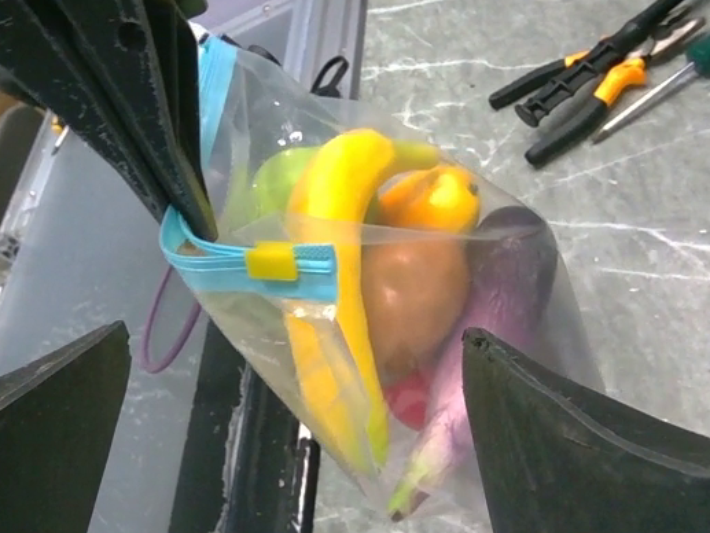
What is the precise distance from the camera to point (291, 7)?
67.9 cm

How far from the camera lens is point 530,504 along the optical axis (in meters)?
0.104

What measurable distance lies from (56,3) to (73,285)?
0.570m

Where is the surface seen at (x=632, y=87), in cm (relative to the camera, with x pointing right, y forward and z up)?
(18.7, 41.5, 12.2)

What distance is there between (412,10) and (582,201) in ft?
0.937

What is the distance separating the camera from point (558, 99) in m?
0.411

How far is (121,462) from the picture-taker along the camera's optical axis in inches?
19.30

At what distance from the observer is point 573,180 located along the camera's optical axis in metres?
0.407

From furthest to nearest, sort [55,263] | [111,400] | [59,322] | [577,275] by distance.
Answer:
1. [55,263]
2. [59,322]
3. [577,275]
4. [111,400]

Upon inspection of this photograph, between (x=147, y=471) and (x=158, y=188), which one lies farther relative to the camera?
(x=147, y=471)

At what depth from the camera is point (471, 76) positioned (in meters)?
0.496

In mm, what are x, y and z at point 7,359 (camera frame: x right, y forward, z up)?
(-399, 655, -107)

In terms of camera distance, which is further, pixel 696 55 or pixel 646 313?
pixel 696 55

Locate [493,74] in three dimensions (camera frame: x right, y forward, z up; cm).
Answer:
(11.0, 48.5, 15.3)

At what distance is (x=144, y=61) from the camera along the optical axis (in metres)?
0.162

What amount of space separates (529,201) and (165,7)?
0.292 metres

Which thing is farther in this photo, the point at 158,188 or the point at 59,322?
the point at 59,322

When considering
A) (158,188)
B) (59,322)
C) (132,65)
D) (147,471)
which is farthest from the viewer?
(59,322)

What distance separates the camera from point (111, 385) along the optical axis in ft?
0.446

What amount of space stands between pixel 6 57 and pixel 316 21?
0.537 metres

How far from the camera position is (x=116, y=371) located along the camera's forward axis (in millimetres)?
139

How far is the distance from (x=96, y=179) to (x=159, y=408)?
37.2cm

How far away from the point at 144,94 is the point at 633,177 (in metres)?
0.321
